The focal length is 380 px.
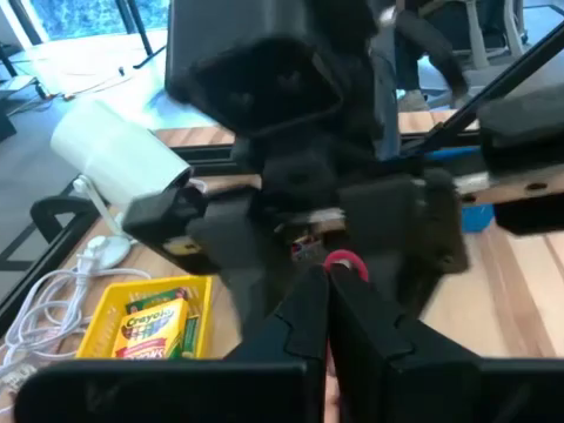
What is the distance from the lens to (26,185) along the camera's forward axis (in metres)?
2.52

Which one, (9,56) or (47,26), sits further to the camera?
(47,26)

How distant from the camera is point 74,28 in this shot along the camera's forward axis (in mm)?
4517

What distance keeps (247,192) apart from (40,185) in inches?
110.43

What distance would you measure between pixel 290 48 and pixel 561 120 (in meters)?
0.07

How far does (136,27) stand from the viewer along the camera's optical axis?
4.24 meters

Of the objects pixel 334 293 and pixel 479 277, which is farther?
pixel 479 277

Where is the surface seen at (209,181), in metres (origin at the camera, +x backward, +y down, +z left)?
(-0.640, -0.050, 0.120)

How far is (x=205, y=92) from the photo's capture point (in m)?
0.12

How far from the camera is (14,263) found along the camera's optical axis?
1.90 m

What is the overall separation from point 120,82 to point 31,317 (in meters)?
3.89

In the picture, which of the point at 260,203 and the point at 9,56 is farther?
the point at 9,56

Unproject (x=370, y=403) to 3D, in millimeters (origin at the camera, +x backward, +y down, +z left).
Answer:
(-66, 34, -16)

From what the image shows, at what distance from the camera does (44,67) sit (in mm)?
4242

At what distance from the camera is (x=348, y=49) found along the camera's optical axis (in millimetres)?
125

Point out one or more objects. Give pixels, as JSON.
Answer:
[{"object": "red band", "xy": [342, 264]}]

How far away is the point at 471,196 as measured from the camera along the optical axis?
126mm

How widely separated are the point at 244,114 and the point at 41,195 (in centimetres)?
268.9
